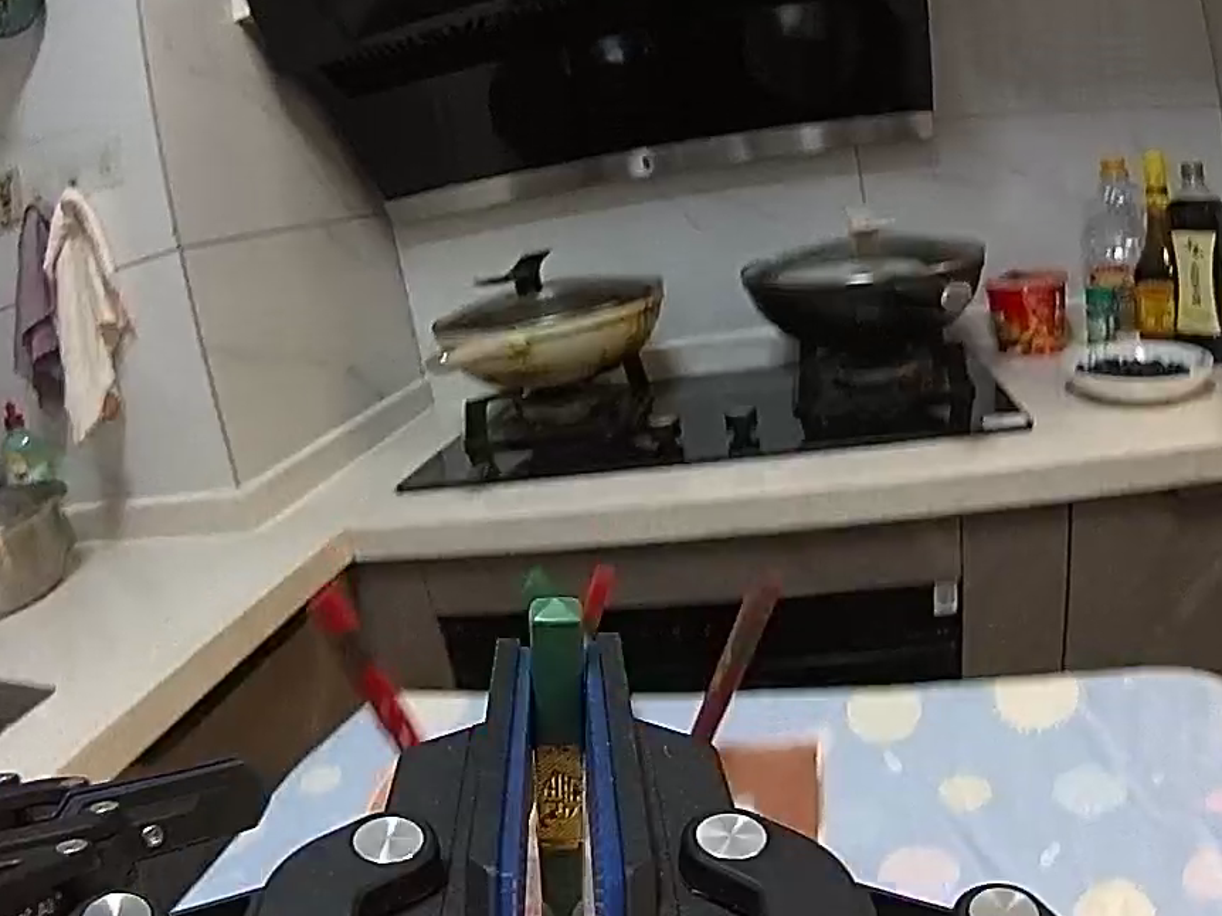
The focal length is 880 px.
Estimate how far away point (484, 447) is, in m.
1.16
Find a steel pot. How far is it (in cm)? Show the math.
Position in the image: (552, 333)
Opposite edges: (467, 306), (639, 348)
Span in the image = √((639 - 467)² + (348 - 306)²) = 177 px
Physical span ≈ 23.8 cm
Distance = focal length · physical span / span in the image = 880 · 23.8 / 177 = 118.3 cm
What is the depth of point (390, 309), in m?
1.47
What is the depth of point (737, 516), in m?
0.87
